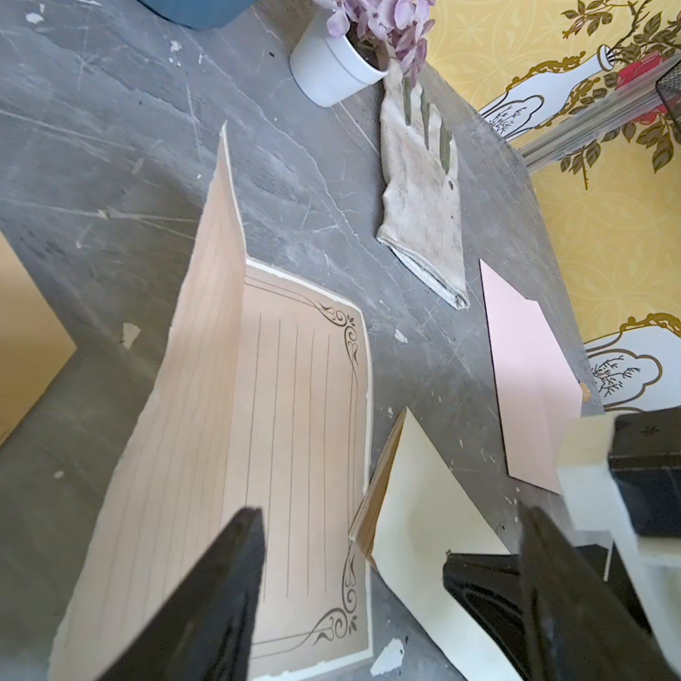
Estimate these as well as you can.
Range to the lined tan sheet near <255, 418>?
Roughly 22.7 centimeters.
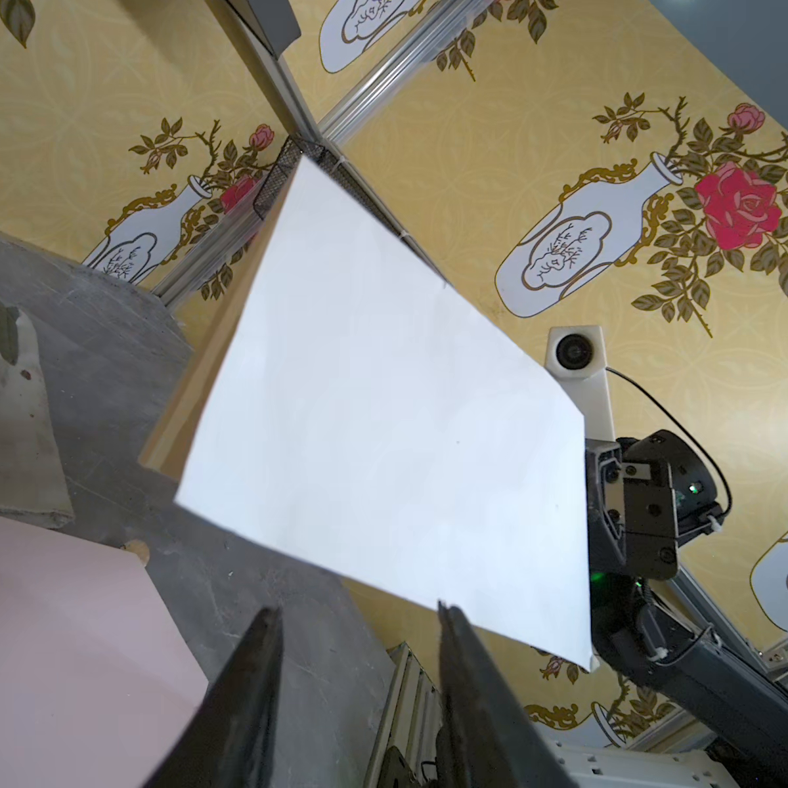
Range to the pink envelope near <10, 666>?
Roughly 26.5 centimeters.
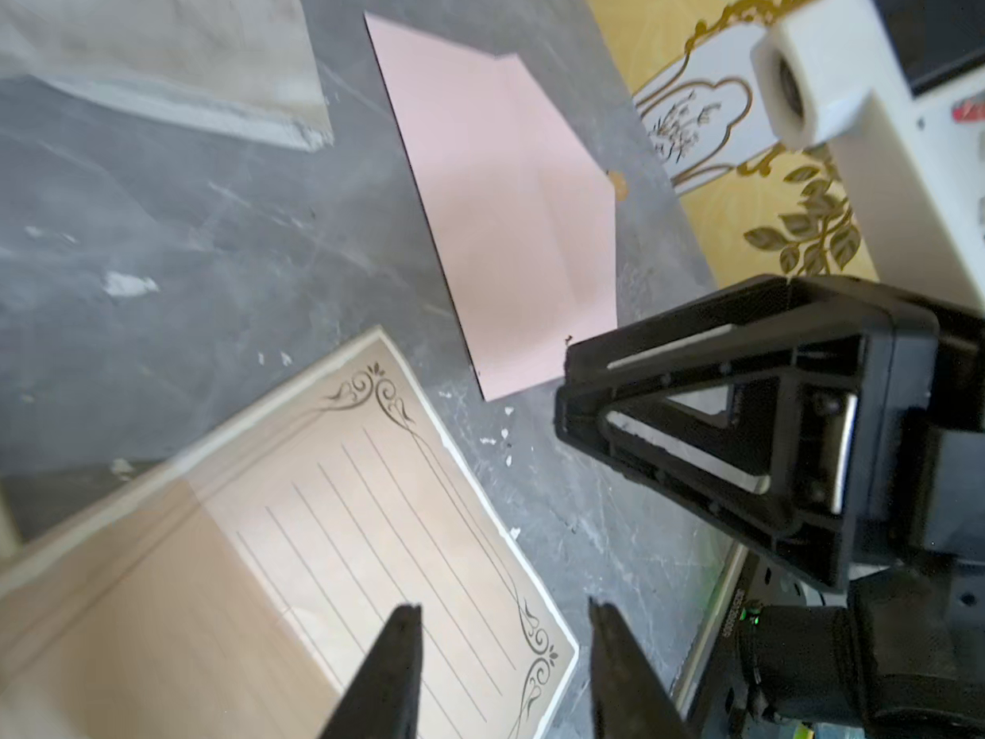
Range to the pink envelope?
Roughly 35.7 centimeters.
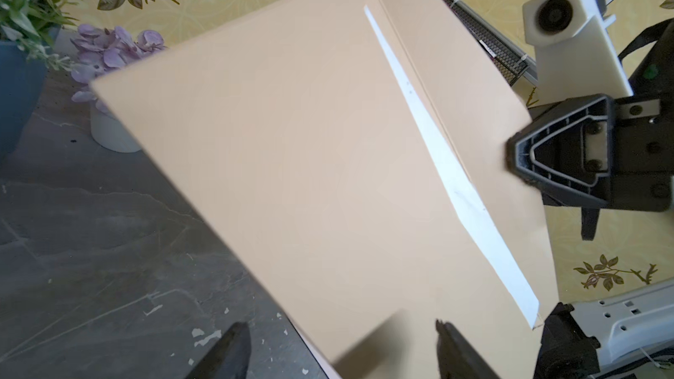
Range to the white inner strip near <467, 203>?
Roughly 14.5 centimeters.
